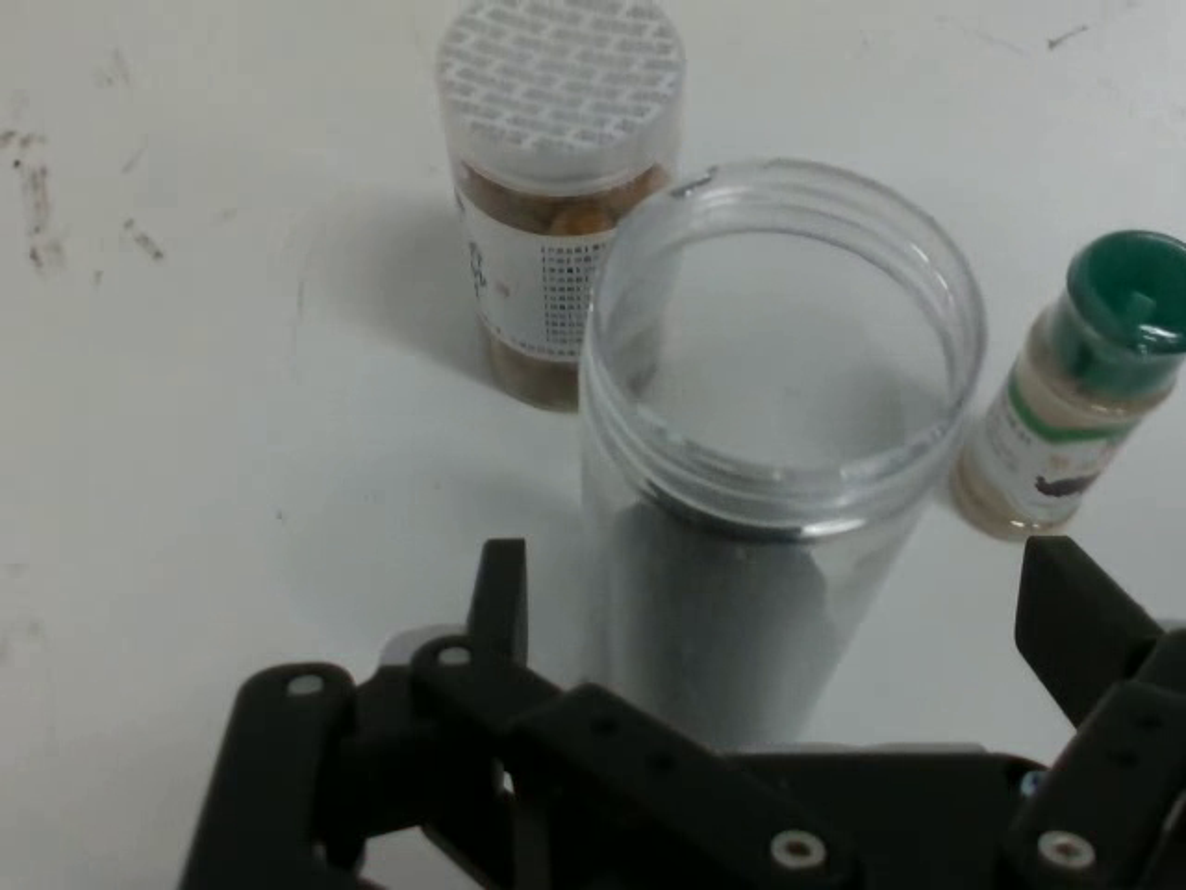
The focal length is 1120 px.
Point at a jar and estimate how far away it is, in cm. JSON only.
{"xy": [775, 499], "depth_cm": 16.6}
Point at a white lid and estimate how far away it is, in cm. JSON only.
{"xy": [562, 91], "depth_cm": 28.4}
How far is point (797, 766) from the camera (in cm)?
11.7
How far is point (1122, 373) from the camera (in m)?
0.275
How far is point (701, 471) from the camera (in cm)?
16.5
